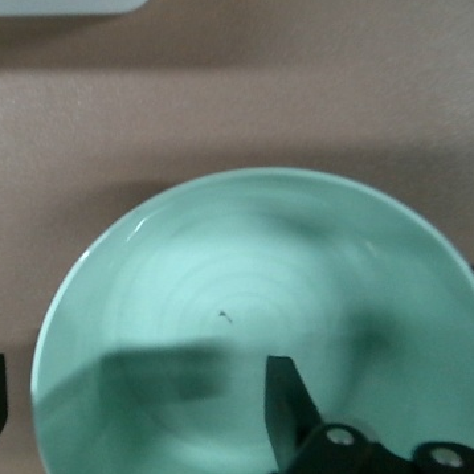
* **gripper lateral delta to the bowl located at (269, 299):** 1.8 inches right.
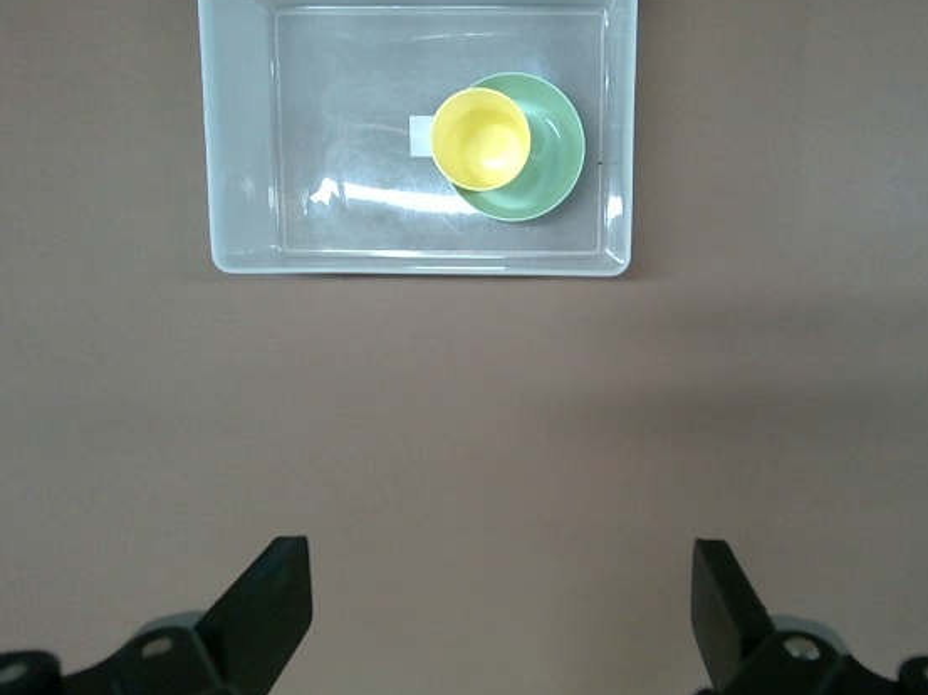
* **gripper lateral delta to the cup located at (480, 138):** 1.6 inches left.
